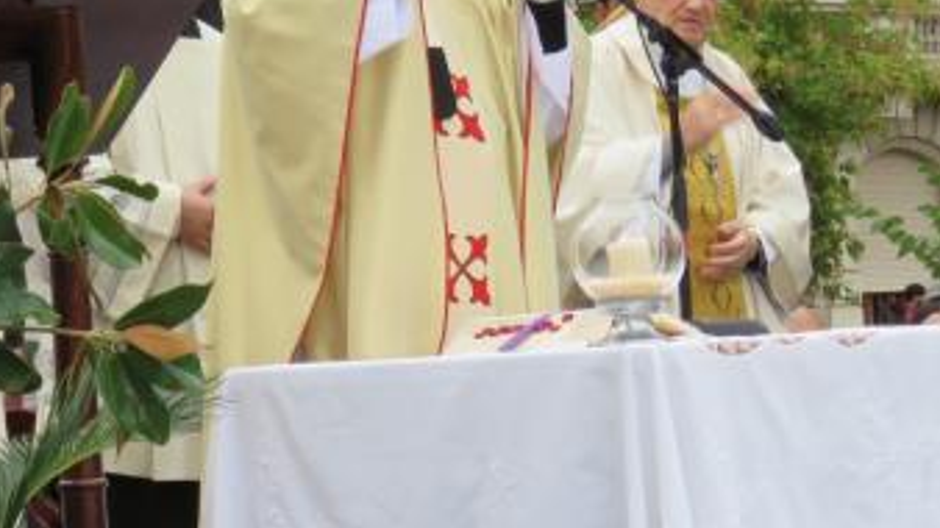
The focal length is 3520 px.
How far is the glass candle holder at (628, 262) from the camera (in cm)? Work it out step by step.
Opposite edges: (634, 200), (634, 341)
Physical size ≈ 25.6 cm
Size in the image = 341 − 200 = 141 px
Depth = focal length × physical size / size in the image = 3520 × 25.6 / 141 = 639.1 cm
